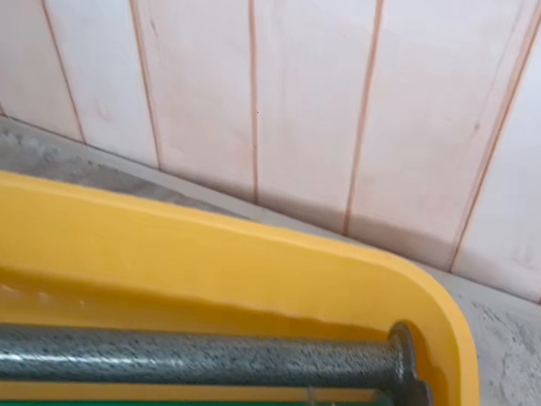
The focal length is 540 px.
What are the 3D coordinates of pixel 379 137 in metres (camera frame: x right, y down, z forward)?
(0.068, -0.037, 0.325)

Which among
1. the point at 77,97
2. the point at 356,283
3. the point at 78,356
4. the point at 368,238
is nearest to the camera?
the point at 78,356

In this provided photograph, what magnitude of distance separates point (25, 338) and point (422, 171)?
222 millimetres

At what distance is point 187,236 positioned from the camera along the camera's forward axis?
0.27m

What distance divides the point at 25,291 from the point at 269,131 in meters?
0.17

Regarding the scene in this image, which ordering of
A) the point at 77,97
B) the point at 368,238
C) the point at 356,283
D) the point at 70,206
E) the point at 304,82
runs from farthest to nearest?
the point at 77,97 > the point at 368,238 > the point at 304,82 > the point at 70,206 > the point at 356,283

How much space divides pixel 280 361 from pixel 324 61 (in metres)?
0.16

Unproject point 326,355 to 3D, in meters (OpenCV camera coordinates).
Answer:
(0.026, 0.065, 0.239)

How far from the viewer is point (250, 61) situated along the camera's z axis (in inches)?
13.44

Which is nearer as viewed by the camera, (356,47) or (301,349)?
(301,349)

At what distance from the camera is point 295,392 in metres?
0.25

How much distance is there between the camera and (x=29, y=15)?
413 millimetres

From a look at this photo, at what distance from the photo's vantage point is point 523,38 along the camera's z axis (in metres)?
0.25

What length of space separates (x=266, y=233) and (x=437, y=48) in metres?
0.13

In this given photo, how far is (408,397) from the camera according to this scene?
218 millimetres

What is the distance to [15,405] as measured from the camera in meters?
0.22

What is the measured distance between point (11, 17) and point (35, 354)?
0.27m

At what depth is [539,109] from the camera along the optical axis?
26.3cm

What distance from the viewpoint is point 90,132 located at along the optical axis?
0.46 meters

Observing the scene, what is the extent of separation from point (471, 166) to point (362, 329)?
0.11 metres

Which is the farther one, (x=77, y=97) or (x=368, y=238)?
(x=77, y=97)

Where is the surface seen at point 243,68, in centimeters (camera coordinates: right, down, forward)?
(-1.3, -7.6, 34.8)

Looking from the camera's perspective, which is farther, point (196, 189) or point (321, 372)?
point (196, 189)
